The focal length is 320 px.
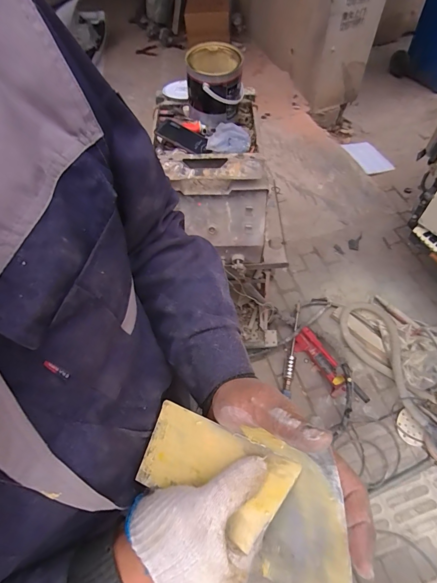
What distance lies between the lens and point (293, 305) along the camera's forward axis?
1.629 meters

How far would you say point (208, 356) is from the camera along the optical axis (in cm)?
31.6

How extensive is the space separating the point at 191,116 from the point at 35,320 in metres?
1.003

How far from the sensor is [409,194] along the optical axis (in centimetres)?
199.0

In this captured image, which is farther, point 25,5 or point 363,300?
point 363,300

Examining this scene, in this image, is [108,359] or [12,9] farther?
[108,359]

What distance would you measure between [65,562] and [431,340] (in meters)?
1.569

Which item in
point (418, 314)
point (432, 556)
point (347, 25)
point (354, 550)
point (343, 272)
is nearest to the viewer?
point (354, 550)

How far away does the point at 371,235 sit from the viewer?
1837mm

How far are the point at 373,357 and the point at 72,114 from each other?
4.983ft

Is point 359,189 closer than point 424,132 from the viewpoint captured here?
Yes

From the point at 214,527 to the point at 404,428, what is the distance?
137.1cm

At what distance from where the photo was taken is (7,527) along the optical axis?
192 mm

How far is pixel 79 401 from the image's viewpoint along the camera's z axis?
246 mm

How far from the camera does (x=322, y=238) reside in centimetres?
184.1

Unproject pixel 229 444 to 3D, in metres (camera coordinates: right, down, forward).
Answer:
(0.010, 0.135, 0.283)

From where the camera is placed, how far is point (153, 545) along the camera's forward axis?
23.8 cm

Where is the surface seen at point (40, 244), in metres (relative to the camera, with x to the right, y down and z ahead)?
(-0.107, -0.028, 0.192)

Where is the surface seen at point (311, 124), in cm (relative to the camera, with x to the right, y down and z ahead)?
(64.1, -114.6, 220.6)

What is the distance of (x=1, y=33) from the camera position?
0.606ft

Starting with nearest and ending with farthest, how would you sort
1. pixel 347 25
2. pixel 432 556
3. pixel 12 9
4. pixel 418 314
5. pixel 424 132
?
pixel 12 9, pixel 432 556, pixel 418 314, pixel 347 25, pixel 424 132

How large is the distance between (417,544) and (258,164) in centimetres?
138.0

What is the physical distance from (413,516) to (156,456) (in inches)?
52.44
